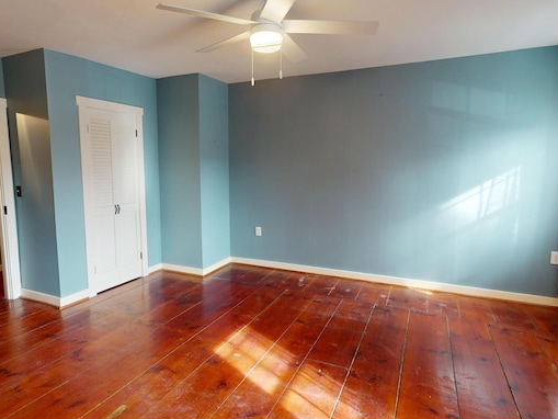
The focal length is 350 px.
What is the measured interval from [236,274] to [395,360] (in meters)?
2.29

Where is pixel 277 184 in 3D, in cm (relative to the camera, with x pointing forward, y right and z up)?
(445, -2, 32)

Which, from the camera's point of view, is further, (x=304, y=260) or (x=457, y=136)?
(x=304, y=260)

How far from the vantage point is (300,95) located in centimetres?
420

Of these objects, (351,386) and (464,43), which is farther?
(464,43)

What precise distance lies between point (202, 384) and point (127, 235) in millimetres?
2333

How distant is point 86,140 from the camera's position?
133 inches

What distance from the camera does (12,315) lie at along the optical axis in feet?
9.97

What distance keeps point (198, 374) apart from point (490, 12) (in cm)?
321

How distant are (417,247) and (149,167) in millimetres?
3267

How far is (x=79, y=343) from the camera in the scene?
2601mm

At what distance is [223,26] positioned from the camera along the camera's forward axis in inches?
101

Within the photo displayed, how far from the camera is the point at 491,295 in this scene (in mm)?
3721

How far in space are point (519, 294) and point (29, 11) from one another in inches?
190

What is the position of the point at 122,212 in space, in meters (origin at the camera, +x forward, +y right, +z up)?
(3.86, -1.81, -0.03)

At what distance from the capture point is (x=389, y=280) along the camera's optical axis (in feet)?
13.4

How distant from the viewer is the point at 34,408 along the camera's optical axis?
1887 millimetres

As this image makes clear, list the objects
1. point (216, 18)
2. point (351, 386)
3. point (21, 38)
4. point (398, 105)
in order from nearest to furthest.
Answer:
point (216, 18)
point (351, 386)
point (21, 38)
point (398, 105)

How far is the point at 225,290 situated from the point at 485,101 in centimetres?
329

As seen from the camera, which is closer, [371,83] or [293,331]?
[293,331]

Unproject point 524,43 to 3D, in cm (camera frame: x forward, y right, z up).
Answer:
(321, 218, 148)

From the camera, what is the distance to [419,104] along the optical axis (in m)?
3.76

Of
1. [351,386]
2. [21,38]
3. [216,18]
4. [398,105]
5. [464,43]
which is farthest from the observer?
[398,105]
